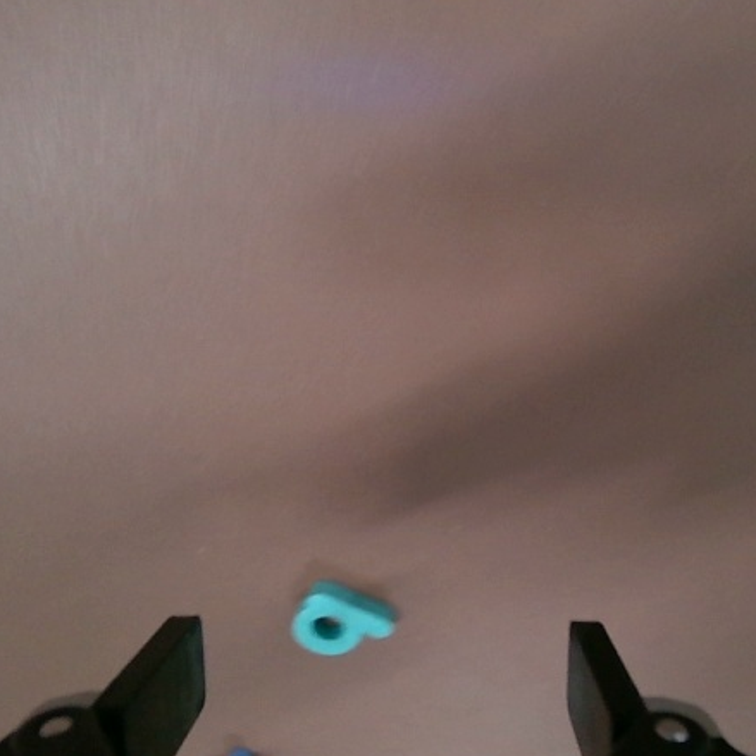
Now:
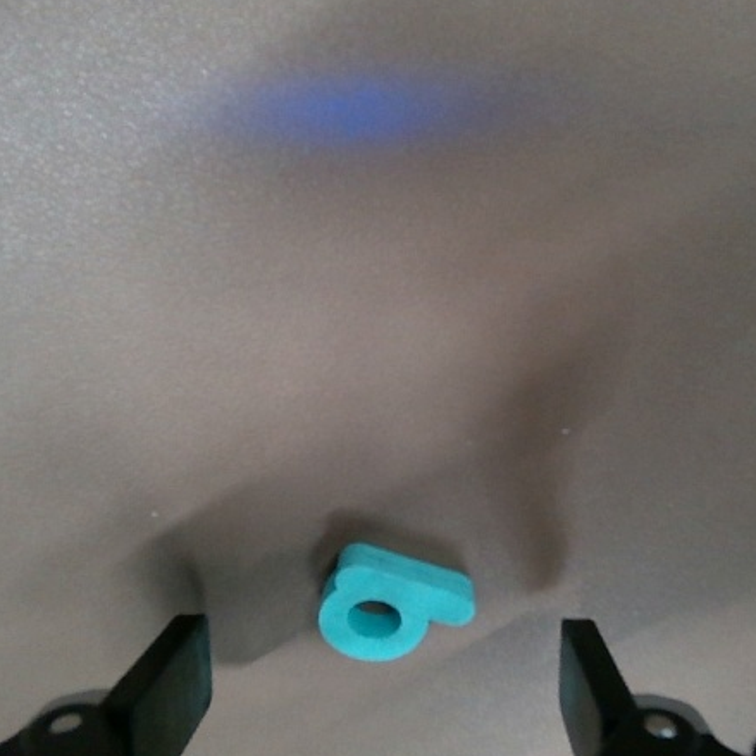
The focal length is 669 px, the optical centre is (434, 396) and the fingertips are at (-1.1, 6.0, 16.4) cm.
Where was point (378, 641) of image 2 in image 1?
[329, 642]
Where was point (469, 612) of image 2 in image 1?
[389, 629]
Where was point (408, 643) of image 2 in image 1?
[348, 645]
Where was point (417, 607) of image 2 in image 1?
[357, 623]
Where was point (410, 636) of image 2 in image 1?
[350, 641]
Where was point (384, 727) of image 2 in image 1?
[326, 698]
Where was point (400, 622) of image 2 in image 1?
[345, 632]
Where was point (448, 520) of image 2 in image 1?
[382, 573]
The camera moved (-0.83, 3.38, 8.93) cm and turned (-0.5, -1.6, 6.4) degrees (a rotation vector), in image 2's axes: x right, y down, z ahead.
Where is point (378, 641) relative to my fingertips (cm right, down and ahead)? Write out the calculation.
Match in image 1: (329, 642)
Lens distortion: small
Without the rotation = (329, 642) rotated by (0.5, 1.6, -6.4) degrees = (376, 644)
Disparity in y = 644 - 641 = 3 px, too small to triangulate
Estimated depth ≈ 14.7 cm
Right of the camera = (x - centre x) * depth / focal length = (378 - 434) * 14.7 / 669 = -1.2 cm
Down from the camera = (y - centre y) * depth / focal length = (641 - 396) * 14.7 / 669 = 5.4 cm
From the fingertips = (right, down, depth) - fingertips = (-1.2, 5.4, 14.7) - (-1.1, 6.0, 16.4) = (-0.1, -0.6, -1.7) cm
Between the fingers? yes
